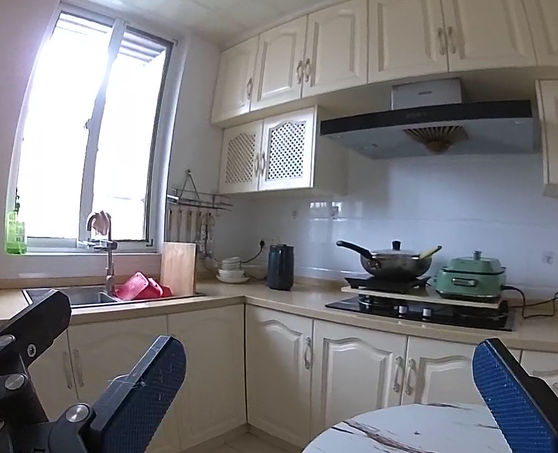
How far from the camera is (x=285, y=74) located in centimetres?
172.8

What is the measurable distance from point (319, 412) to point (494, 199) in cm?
123.1

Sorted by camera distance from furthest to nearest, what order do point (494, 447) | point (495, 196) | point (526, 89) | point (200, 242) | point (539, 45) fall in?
point (200, 242) > point (495, 196) > point (526, 89) > point (539, 45) > point (494, 447)

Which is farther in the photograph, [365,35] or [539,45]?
[365,35]

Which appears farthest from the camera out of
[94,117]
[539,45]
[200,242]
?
[200,242]

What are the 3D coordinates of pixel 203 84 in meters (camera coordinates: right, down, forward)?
(-0.503, -0.907, 2.053)

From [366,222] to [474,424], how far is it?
53.59 inches

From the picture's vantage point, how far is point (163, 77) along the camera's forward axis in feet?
6.555

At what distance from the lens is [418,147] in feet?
4.855

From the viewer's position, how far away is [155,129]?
1965 millimetres

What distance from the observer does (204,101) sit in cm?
206.5

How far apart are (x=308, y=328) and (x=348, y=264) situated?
2.054 ft

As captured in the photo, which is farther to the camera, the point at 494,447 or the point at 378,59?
the point at 378,59

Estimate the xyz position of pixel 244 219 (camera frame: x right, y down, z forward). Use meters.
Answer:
(-0.228, -0.047, 2.295)

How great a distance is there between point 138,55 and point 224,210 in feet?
3.859

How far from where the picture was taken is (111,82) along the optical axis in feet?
5.727

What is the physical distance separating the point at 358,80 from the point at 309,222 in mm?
915

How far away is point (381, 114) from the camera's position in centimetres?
127.0

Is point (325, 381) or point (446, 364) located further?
point (325, 381)

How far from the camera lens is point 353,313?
123.8 cm

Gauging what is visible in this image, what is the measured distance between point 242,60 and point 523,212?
71.09 inches

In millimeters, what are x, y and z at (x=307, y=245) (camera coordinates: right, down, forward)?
(168, 111, 2062)

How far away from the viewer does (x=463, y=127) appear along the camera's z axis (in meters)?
1.120
